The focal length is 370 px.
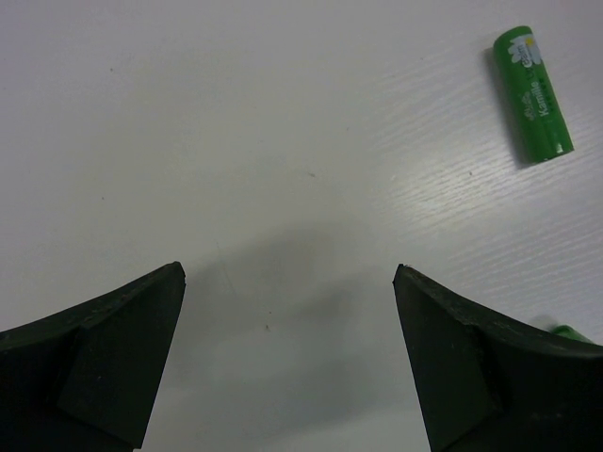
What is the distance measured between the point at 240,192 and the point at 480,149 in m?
0.136

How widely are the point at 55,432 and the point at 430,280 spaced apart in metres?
0.108

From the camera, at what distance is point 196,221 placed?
0.224 m

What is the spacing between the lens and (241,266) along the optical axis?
21.9 cm

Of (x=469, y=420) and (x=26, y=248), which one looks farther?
(x=26, y=248)

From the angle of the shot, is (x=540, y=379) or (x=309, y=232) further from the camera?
(x=309, y=232)

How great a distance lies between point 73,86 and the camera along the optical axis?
0.782ft

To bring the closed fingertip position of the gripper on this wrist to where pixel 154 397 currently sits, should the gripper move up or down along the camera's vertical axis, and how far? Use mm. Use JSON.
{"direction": "down", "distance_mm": 39}

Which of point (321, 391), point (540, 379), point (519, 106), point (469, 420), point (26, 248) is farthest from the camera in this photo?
point (26, 248)

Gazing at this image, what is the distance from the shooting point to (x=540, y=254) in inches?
7.59

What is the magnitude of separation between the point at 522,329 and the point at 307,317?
141 millimetres

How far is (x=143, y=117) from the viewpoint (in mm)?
230

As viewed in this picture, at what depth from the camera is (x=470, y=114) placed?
0.655ft

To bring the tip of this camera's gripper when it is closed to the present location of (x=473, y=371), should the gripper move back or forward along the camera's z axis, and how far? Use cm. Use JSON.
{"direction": "back", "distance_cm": 6.8}

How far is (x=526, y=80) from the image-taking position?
0.181 meters

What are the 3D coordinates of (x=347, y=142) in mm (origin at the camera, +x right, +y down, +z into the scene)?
(24, -48, 210)

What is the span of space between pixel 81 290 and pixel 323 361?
0.527 feet

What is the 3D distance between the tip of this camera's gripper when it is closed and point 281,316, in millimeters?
74

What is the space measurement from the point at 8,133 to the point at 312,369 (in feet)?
0.828

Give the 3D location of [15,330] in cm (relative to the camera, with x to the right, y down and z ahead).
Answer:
(-6.5, 2.4, 8.3)

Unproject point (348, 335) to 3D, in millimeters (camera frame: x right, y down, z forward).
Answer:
(24, 62, 208)

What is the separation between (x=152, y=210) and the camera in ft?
0.749

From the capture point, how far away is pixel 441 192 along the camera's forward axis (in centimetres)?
20.1

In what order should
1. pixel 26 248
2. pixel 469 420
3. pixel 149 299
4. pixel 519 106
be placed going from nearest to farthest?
pixel 469 420, pixel 149 299, pixel 519 106, pixel 26 248

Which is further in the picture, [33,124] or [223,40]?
[33,124]

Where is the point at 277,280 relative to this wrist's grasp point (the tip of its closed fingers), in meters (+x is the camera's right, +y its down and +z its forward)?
(-0.009, 0.013, 0.066)
